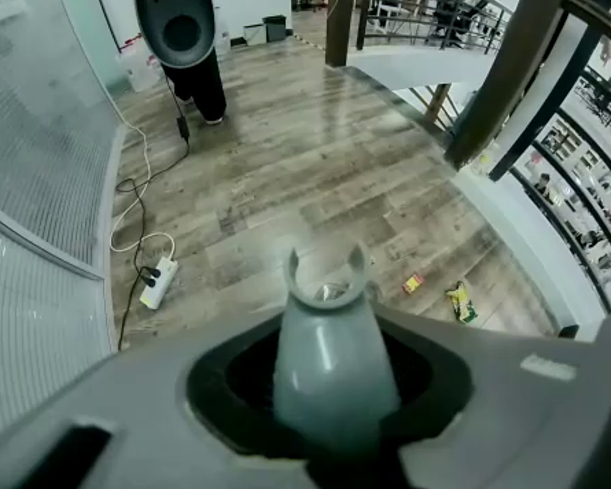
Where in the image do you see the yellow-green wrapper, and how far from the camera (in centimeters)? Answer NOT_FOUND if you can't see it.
[463, 302], 70.3 cm
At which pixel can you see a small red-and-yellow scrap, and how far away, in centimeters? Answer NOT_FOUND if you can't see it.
[413, 285], 76.2 cm
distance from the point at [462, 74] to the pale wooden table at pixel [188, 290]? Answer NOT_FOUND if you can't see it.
NOT_FOUND
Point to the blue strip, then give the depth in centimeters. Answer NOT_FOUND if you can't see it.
NOT_FOUND
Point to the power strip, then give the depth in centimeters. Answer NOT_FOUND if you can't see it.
[159, 285], 76.7 cm
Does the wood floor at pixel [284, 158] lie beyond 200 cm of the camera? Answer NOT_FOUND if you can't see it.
no
